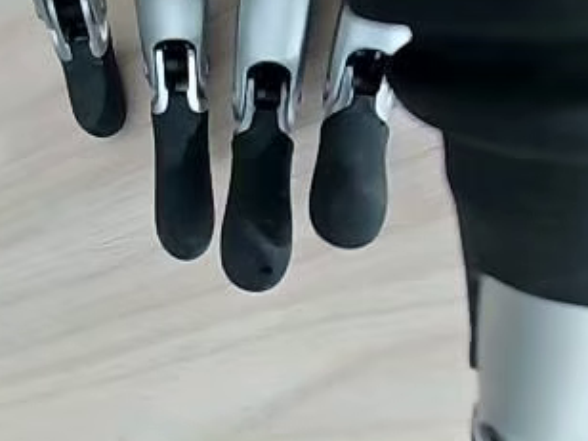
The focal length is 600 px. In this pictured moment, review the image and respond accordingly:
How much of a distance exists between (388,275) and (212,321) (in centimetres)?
6.2

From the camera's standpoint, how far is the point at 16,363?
0.234 meters

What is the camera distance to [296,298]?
18.5cm

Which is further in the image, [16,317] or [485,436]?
[16,317]

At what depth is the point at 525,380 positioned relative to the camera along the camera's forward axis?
3.14 inches

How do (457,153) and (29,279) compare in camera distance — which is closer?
(457,153)

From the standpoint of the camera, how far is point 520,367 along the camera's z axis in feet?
0.260

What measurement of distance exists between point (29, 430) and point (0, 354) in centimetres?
4.2

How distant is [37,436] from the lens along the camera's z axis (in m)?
0.252

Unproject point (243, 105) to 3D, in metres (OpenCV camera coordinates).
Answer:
(-0.012, -0.027, 0.137)

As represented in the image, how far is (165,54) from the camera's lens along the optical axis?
0.131m

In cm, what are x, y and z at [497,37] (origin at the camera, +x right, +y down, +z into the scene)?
(1.9, -1.7, 5.9)

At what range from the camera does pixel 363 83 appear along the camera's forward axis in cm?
13.1

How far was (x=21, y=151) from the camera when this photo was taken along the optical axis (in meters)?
0.184

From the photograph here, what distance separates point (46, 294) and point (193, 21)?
13.1 cm

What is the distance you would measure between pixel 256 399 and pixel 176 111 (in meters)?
0.117

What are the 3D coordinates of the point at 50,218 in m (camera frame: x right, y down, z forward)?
(-0.083, -0.001, 0.195)

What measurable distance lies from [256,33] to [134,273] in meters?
0.103

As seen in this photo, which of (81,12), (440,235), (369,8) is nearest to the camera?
(369,8)

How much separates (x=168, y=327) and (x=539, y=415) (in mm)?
146

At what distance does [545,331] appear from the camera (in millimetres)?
75

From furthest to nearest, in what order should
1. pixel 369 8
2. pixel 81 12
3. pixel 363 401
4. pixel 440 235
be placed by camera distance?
1. pixel 363 401
2. pixel 440 235
3. pixel 81 12
4. pixel 369 8
